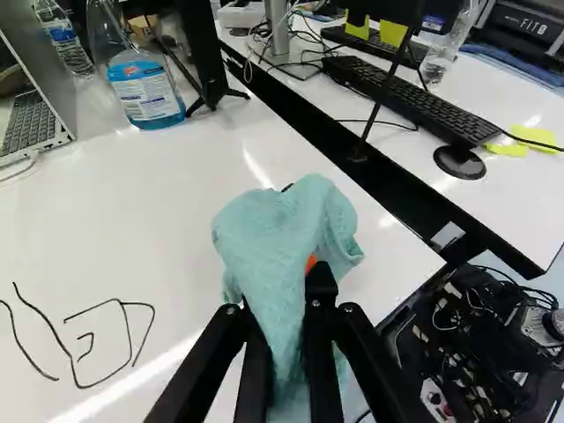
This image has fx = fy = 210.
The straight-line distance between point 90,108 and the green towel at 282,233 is 634 mm.
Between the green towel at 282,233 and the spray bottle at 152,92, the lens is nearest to the green towel.
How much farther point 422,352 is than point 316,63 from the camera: 179 mm.
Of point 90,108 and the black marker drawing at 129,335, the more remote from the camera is point 90,108.
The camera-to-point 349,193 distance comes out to 344 mm.
